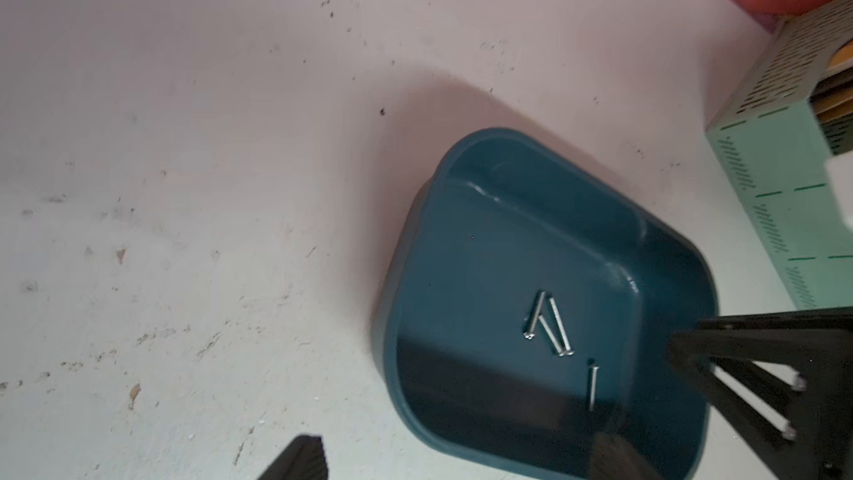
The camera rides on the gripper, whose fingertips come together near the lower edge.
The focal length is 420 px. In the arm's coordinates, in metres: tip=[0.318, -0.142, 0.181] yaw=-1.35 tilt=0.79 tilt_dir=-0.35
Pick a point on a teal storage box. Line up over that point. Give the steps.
Teal storage box: at (493, 241)
Going straight down, the gripper lands at: (312, 366)
Error right in the image ≈ 0.120 m
Error up in the image ≈ 0.073 m
Image right, in the arm's axes = (cos(yaw), sin(yaw)) = (cos(-1.35), sin(-1.35)) = (0.219, -0.976)
Image up, in the arm's axes = (-sin(yaw), cos(yaw)) = (0.976, 0.219)
Move = error right * image right + error up * image up = 0.120 * (0.219, -0.976) + 0.073 * (0.976, 0.219) = (0.098, -0.101) m
New position = tip + move = (0.318, -0.142) + (0.098, -0.101) = (0.416, -0.243) m
Length of the move = sqrt(0.098^2 + (-0.101)^2) = 0.141 m
Lined up already (within 0.02 m)? 0.141 >= 0.02, so no
